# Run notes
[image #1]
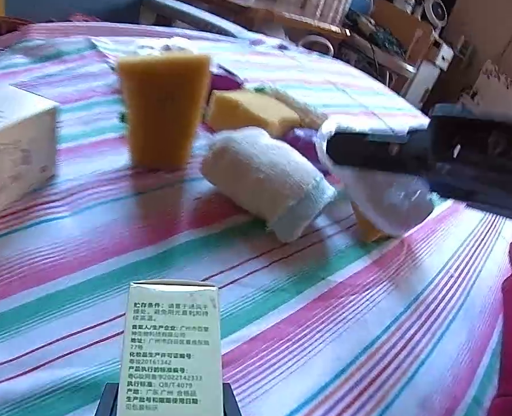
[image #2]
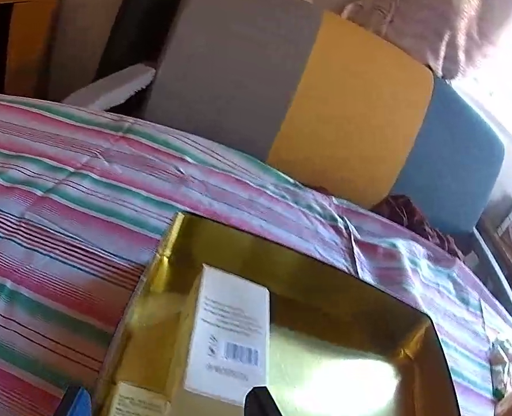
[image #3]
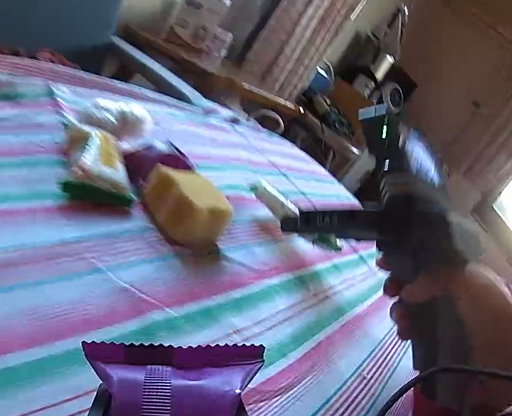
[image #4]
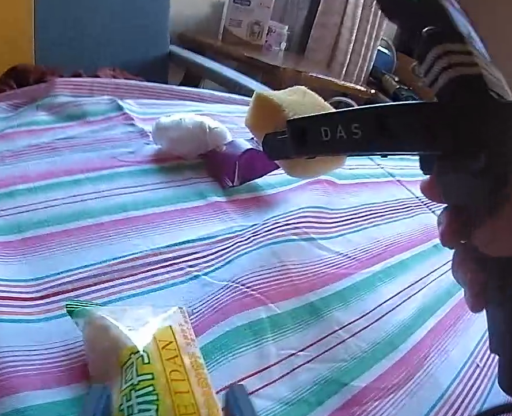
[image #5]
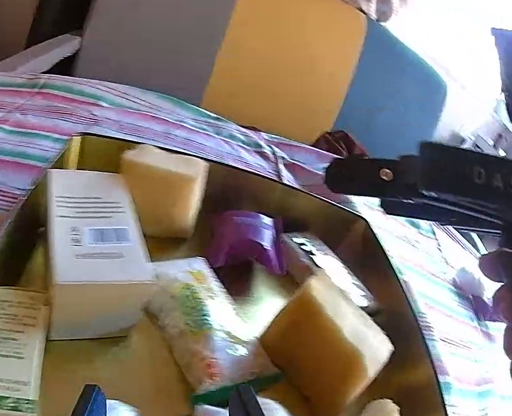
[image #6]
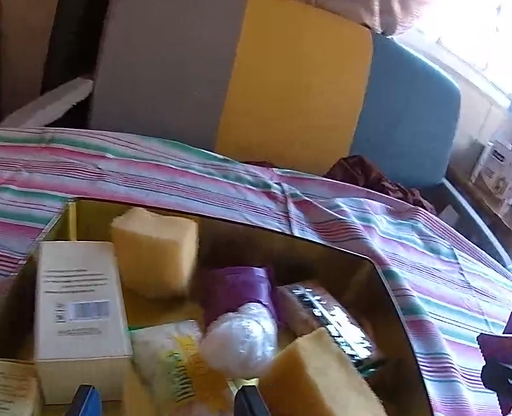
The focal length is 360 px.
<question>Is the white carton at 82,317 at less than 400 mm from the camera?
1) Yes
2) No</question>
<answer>1) Yes</answer>
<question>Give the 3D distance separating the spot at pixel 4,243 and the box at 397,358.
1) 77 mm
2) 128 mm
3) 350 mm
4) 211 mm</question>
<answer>3) 350 mm</answer>
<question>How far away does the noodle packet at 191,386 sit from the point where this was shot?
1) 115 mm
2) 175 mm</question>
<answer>2) 175 mm</answer>
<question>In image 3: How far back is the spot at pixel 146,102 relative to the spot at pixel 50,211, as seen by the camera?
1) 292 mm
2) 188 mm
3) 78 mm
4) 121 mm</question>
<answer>1) 292 mm</answer>
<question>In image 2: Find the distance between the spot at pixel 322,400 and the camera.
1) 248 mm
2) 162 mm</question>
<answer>1) 248 mm</answer>
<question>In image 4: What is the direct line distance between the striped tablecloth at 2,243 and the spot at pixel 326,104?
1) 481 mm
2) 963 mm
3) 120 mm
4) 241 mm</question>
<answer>4) 241 mm</answer>
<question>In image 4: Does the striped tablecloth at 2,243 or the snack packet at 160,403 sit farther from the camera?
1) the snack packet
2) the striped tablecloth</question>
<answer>2) the striped tablecloth</answer>
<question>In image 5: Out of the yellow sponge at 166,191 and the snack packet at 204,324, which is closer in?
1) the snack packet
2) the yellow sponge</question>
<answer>1) the snack packet</answer>
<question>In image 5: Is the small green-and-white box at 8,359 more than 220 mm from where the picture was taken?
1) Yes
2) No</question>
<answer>2) No</answer>
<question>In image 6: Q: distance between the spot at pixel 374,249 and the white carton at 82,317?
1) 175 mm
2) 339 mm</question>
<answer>2) 339 mm</answer>
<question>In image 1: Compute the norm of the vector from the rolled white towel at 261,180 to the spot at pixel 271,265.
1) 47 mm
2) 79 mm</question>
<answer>1) 47 mm</answer>
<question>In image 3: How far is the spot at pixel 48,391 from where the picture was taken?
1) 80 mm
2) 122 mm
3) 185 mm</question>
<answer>2) 122 mm</answer>
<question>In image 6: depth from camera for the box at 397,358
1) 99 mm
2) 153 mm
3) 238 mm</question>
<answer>3) 238 mm</answer>
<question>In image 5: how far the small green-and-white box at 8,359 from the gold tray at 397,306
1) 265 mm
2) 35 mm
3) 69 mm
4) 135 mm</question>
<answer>1) 265 mm</answer>
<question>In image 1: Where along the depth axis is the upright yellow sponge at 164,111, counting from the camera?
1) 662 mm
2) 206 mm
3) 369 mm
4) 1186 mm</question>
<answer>2) 206 mm</answer>
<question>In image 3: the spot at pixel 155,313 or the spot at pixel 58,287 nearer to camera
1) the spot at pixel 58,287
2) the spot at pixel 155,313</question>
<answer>1) the spot at pixel 58,287</answer>
